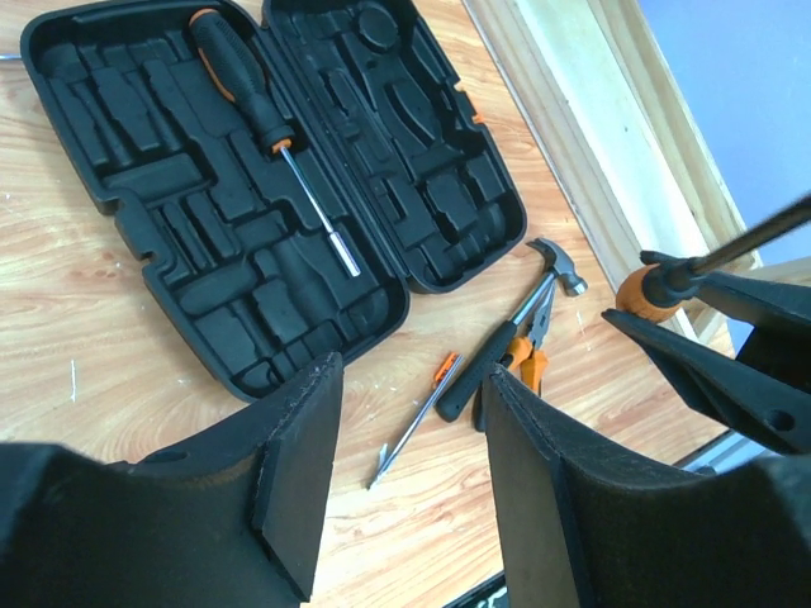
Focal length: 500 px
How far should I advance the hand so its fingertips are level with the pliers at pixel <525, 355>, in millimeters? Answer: 160 mm ahead.
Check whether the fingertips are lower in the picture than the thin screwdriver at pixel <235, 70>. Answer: Yes.
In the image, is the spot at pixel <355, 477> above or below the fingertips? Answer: In the image, the spot at pixel <355, 477> is below the fingertips.
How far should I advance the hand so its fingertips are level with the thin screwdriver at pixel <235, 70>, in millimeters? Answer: 237 mm ahead.
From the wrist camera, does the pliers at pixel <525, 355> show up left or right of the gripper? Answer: Right, no doubt.
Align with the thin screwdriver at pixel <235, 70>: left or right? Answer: Left for the thin screwdriver at pixel <235, 70>.
